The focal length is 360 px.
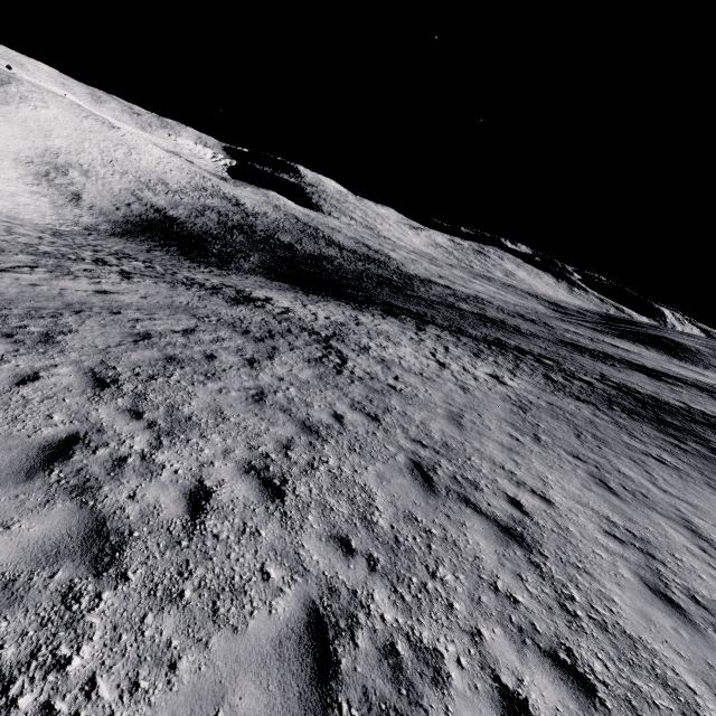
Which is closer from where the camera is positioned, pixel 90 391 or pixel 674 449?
pixel 90 391

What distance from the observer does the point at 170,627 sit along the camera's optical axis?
314 centimetres

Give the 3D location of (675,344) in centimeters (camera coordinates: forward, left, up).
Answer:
(7319, -6484, 286)

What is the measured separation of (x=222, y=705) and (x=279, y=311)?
64.1 feet

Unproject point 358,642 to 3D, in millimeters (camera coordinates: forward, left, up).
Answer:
(3500, -5, -2784)

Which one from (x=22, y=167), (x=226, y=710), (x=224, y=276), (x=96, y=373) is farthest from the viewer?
(x=22, y=167)

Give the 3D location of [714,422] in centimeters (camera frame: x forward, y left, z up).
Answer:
(2062, -2053, -371)

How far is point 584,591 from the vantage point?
206 inches

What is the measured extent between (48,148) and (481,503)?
98.2 metres

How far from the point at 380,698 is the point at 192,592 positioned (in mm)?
1963

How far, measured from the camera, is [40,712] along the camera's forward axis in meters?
2.41

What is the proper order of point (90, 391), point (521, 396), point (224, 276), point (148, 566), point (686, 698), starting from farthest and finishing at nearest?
point (224, 276), point (521, 396), point (90, 391), point (686, 698), point (148, 566)

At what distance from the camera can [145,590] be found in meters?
3.38

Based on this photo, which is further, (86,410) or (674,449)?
(674,449)

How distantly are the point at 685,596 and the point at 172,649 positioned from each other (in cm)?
762

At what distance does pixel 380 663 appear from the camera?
11.1 feet

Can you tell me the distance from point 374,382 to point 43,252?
2020cm

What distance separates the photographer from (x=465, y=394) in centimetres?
1409

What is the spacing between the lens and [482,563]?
5141mm

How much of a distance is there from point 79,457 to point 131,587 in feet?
7.45

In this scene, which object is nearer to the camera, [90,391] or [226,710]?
[226,710]

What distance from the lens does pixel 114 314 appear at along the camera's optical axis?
36.6 ft

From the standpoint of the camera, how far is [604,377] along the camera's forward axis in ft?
87.6
